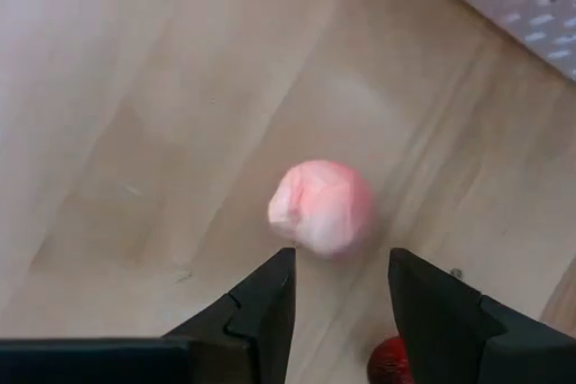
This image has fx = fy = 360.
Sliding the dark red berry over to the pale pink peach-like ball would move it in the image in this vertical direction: up.
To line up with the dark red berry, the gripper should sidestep right.
